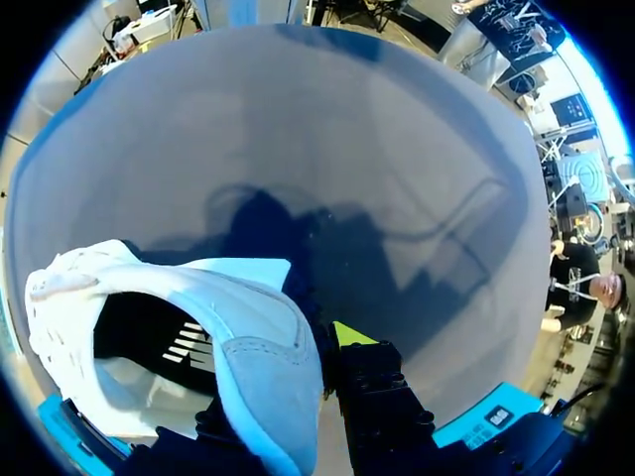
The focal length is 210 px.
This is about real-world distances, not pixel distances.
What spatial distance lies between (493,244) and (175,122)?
409 millimetres

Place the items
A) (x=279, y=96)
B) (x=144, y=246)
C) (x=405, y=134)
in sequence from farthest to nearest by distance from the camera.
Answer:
(x=405, y=134)
(x=279, y=96)
(x=144, y=246)

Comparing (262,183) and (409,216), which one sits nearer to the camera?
(262,183)

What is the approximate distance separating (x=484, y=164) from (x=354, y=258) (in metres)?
0.25

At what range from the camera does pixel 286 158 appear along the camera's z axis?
0.17 meters

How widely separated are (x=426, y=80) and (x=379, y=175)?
0.19m

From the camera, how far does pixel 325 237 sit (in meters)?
0.17

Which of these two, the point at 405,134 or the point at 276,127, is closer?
the point at 276,127

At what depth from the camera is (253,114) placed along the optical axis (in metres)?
0.16

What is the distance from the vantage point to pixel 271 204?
163 mm

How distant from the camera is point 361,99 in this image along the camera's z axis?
179mm

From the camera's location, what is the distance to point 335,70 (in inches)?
6.84

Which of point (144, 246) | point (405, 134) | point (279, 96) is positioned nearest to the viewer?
point (144, 246)

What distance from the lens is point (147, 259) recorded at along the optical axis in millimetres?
142

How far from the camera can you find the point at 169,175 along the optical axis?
0.15 meters

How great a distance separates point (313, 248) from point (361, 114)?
0.14 m

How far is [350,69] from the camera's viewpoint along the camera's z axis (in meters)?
0.18

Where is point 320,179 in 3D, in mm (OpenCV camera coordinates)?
(4, -53, 170)

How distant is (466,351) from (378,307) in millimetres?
183

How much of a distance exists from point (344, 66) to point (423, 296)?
267 mm

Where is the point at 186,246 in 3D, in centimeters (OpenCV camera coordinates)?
(-10.7, 0.3, 14.9)

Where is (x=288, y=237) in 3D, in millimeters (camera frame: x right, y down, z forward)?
(-22, -4, 165)

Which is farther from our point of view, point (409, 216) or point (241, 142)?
point (409, 216)
